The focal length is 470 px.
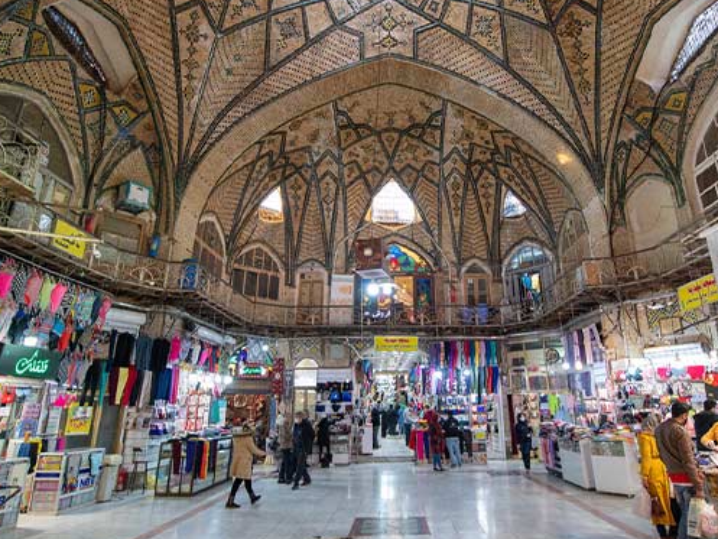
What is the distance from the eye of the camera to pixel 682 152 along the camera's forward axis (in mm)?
11947

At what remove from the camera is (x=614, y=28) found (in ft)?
39.8

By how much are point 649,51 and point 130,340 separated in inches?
617

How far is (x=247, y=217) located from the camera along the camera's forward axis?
1928cm

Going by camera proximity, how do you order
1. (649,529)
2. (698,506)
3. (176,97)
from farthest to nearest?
(176,97) > (649,529) > (698,506)

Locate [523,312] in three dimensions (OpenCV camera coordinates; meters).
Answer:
(6.65, 1.74, 18.30)

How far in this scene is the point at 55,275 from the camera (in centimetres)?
1109

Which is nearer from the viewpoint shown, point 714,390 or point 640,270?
point 714,390

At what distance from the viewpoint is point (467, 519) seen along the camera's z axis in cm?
745

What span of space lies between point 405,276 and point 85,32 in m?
13.7

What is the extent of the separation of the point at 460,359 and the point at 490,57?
1092 centimetres

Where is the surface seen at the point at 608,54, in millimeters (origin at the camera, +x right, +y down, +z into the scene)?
(6997, -5981, 12597)

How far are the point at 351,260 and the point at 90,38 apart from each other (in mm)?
11832

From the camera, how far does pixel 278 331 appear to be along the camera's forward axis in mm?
19554

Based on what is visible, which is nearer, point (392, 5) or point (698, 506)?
point (698, 506)

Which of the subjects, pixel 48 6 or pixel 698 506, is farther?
pixel 48 6

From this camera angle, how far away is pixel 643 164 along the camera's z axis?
13141 mm

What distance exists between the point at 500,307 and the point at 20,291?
50.3ft

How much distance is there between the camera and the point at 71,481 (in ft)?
31.2

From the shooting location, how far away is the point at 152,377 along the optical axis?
13362 mm

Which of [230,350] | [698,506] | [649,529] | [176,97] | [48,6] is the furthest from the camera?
[230,350]

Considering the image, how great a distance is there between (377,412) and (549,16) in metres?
16.8

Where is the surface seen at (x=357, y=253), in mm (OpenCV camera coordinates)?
(41, -619, 18608)
